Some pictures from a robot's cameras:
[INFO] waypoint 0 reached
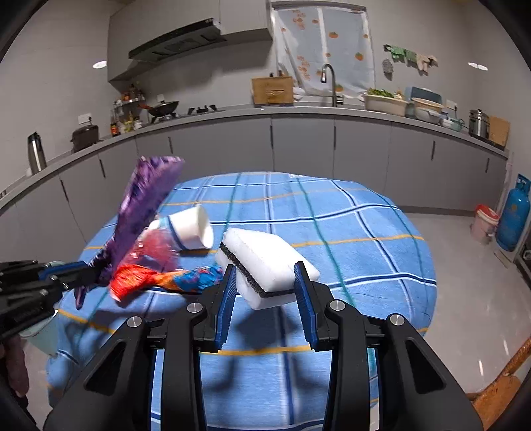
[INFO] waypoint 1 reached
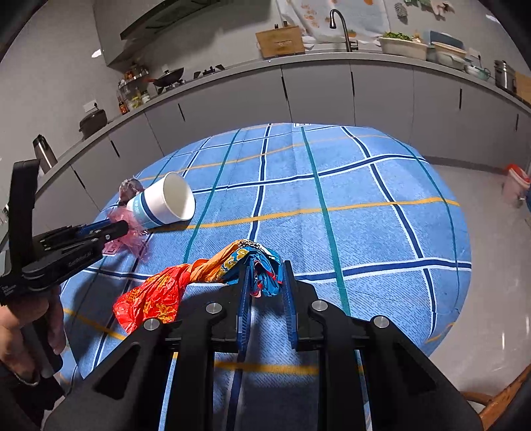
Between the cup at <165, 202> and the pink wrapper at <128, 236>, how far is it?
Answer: 2.8 inches
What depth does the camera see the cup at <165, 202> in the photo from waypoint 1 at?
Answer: 8.6 inches
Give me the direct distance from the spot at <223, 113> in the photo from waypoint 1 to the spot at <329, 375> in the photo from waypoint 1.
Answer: 61.4 inches
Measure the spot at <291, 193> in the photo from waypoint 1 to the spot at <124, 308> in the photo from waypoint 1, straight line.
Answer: 8.6 inches
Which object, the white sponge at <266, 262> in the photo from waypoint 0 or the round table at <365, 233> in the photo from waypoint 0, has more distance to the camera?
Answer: The round table
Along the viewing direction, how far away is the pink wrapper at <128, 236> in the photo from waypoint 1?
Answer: 8.6 inches
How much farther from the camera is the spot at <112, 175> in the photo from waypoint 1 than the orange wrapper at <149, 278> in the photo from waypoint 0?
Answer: 40.2 inches
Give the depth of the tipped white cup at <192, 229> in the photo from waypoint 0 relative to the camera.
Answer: 10.5 inches
